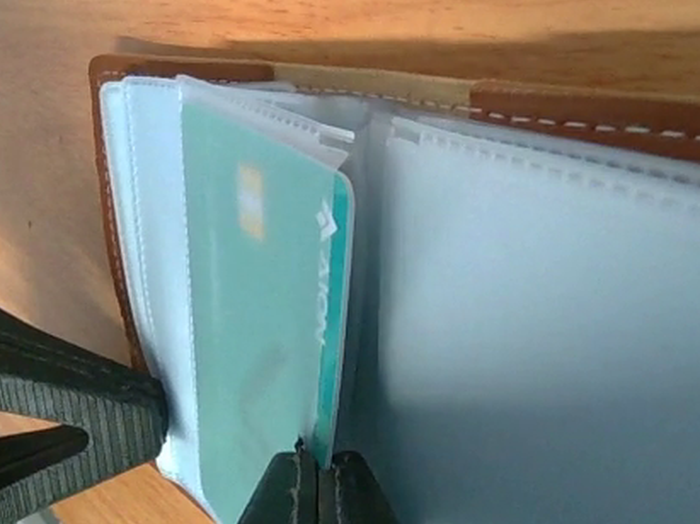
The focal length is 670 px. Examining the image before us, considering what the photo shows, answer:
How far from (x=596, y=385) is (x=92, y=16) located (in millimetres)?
134

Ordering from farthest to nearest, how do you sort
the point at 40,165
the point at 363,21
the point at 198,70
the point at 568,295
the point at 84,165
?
the point at 40,165 → the point at 84,165 → the point at 198,70 → the point at 363,21 → the point at 568,295

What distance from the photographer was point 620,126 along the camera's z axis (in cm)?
6.8

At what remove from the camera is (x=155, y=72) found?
0.13m

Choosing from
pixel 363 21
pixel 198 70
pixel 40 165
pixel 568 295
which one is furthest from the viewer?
pixel 40 165

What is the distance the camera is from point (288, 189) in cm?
9.1

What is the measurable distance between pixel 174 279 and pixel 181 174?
0.91 inches

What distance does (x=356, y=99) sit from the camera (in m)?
0.09

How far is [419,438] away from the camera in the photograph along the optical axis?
3.69 inches

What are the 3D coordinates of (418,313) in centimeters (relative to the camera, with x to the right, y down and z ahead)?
(0.9, 0.7, 8.8)

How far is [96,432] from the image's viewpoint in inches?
5.63

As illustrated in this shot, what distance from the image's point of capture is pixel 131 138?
126 millimetres

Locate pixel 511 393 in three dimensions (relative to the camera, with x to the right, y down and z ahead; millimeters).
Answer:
(19, 15, 80)

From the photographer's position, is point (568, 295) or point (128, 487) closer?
point (568, 295)

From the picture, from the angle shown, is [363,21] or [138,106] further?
[138,106]

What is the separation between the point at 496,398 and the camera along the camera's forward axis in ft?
0.27

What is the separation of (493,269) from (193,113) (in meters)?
0.06

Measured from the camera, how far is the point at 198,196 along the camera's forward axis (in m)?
0.11

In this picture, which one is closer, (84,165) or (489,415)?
(489,415)

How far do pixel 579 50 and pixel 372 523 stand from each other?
55 mm

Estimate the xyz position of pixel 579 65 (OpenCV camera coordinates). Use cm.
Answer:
(2.5, -2.1, 7.3)

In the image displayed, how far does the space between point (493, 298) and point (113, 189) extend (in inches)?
3.57
